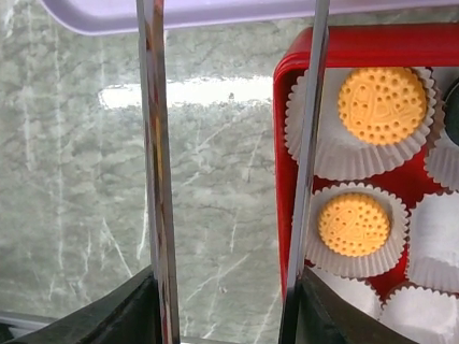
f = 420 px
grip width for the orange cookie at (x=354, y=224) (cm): 5
